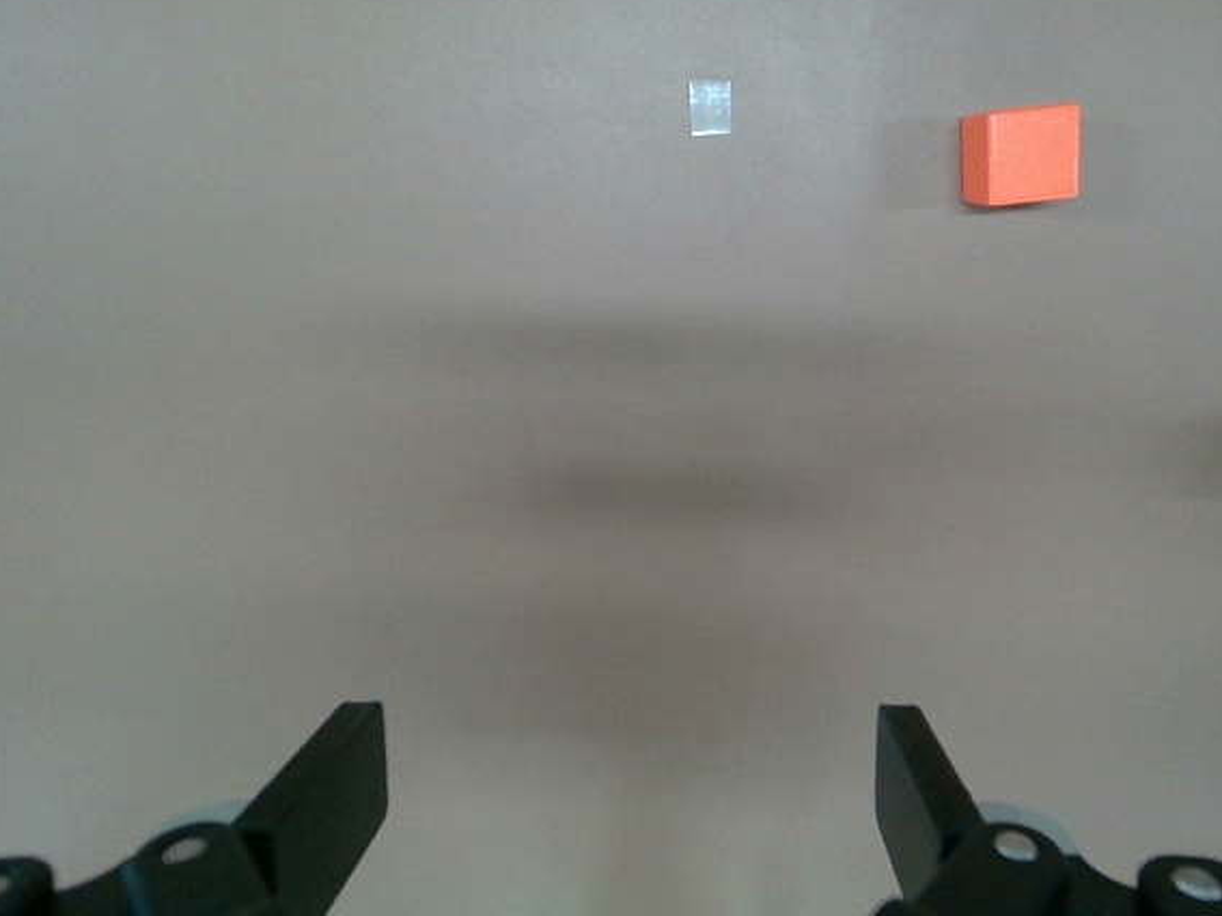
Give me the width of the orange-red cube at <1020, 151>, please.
roughly 6.2cm

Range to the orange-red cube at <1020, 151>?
roughly 45.0cm

